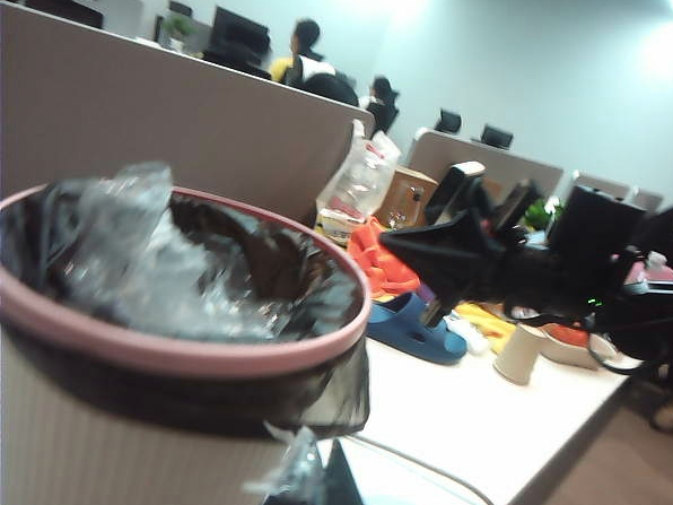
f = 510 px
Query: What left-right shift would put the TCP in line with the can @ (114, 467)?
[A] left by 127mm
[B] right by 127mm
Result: A
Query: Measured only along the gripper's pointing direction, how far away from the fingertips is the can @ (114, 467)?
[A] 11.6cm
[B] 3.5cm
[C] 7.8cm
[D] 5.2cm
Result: A
